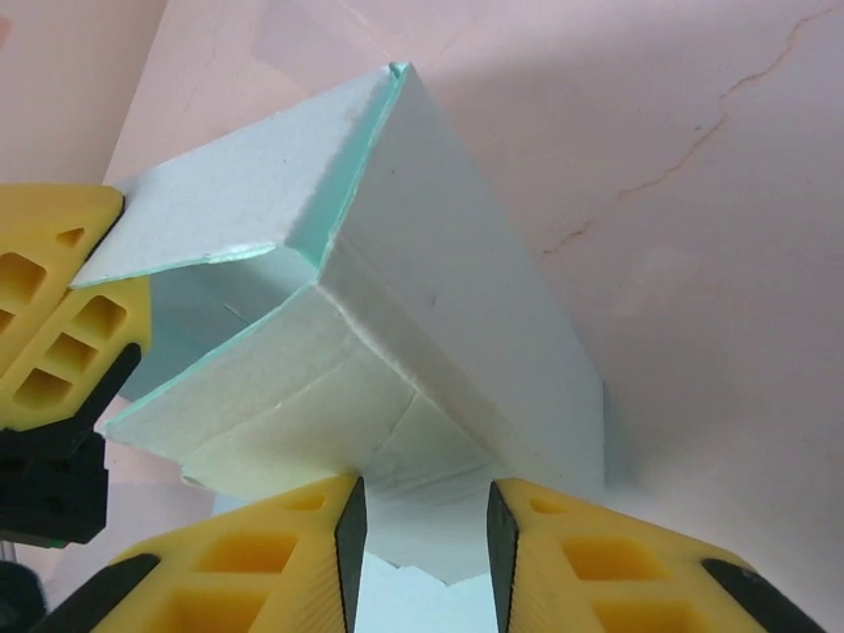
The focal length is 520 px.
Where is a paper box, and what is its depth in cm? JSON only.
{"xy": [356, 317], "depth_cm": 6.6}
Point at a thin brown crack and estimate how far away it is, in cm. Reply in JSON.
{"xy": [807, 20], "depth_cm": 12.9}
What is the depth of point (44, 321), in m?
0.128
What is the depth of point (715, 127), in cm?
13.8
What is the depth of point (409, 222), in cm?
7.8
